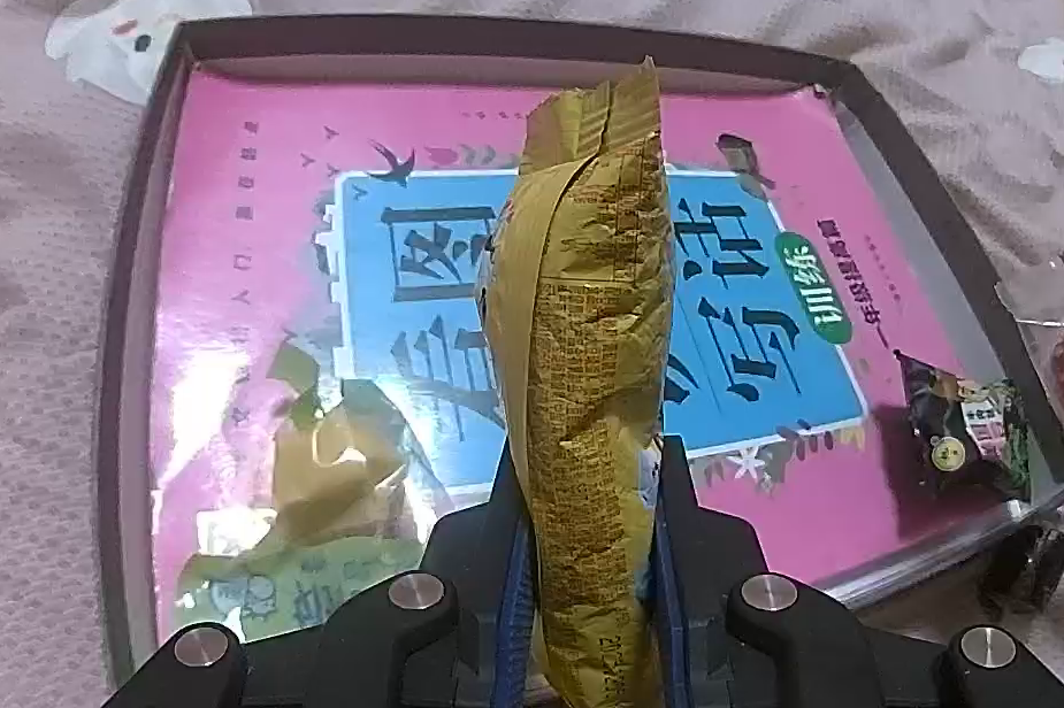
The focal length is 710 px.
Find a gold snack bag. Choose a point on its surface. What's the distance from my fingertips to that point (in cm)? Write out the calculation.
Where the fingertips would meet: at (600, 457), depth ≈ 13.1 cm
Gold snack bag: at (580, 281), depth ≈ 8.7 cm
Forward = object depth - fingertip depth = 8.7 - 13.1 = -4.4 cm
Right of the fingertips ≈ -0.2 cm
Down from the fingertips ≈ -3.4 cm
Distance = √(forward² + right² + down²) = √((-4.4)² + (-0.2)² + (-3.4)²) = 5.6 cm
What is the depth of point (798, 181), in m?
0.297
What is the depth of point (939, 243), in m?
0.283
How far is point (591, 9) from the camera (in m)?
0.318
